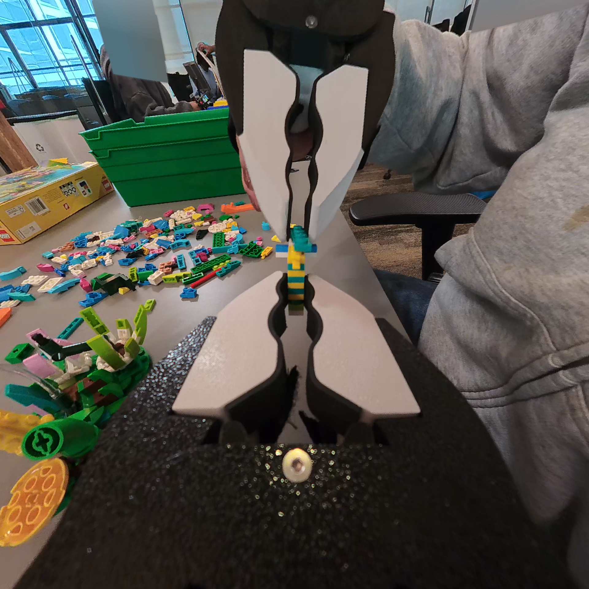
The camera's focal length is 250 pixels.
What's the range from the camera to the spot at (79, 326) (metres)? 0.246
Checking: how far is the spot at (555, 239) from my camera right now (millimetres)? 130
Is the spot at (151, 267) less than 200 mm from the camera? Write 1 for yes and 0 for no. 0
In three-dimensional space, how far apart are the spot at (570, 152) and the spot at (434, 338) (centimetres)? 18.8
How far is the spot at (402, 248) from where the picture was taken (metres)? 1.592
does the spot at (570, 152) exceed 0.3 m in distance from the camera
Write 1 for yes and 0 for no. 0
